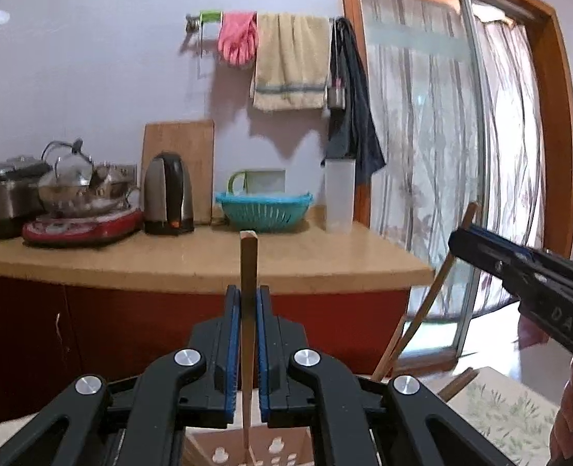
- Depth reading at the spot at (x=453, y=74)? No need to be exact.
- 128 cm
- Distance of the spot at (x=376, y=97) from the lens? No need to be exact.
- 129 cm
- how much further back is the spot at (x=165, y=102) compared to the spot at (x=173, y=240)
No need to be exact.
- 23 cm
